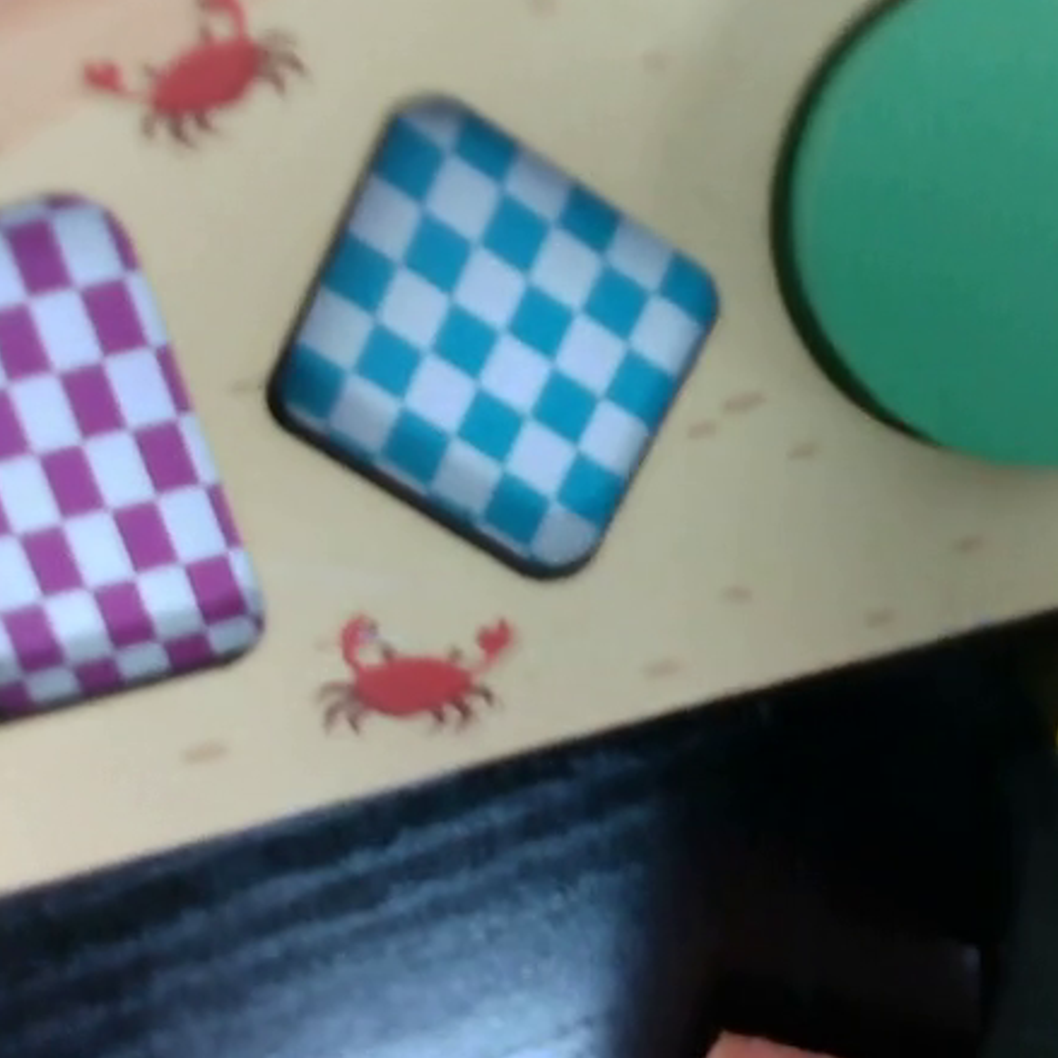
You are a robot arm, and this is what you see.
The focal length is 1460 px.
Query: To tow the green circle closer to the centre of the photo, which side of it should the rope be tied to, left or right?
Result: left
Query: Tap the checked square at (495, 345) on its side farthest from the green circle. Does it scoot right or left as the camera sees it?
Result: right
